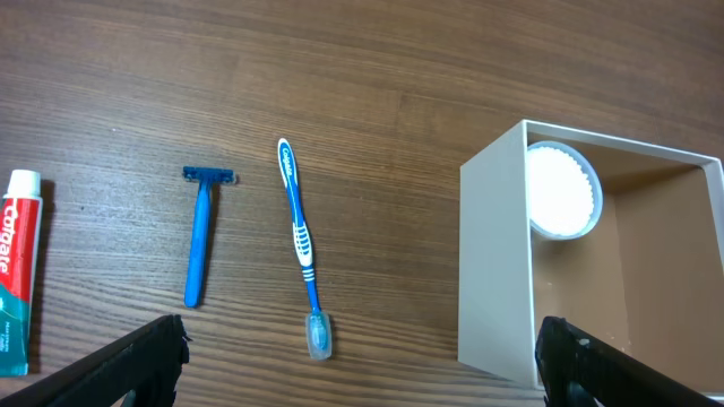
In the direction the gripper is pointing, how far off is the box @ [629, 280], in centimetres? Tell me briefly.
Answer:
Still 22.5 cm.
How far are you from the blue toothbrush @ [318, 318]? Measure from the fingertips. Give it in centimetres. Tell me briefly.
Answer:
About 20.2 cm.
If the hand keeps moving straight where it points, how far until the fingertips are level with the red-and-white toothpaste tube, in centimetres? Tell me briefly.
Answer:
Approximately 16.1 cm.
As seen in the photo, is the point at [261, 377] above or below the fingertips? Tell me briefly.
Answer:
In the photo, the point at [261, 377] is below the fingertips.
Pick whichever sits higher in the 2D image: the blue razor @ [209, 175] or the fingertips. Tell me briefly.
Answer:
In the 2D image, the blue razor @ [209, 175] appears higher than the fingertips.
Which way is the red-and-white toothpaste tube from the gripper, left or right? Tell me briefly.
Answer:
Left, as far as I can tell.
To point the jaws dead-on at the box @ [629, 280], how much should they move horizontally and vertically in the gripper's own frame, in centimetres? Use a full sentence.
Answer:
It's 26.9 cm right and 15.8 cm down in the gripper's frame.
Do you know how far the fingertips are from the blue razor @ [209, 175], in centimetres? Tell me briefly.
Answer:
About 24.9 cm straight-line.
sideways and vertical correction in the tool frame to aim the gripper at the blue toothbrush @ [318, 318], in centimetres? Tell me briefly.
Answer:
Move 3.4 cm left and 13.3 cm down.
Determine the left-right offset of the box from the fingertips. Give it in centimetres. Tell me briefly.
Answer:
Best guess: 26.9 cm right.
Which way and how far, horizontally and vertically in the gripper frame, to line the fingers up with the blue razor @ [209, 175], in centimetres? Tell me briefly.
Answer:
Move 12.6 cm left and 3.9 cm down.
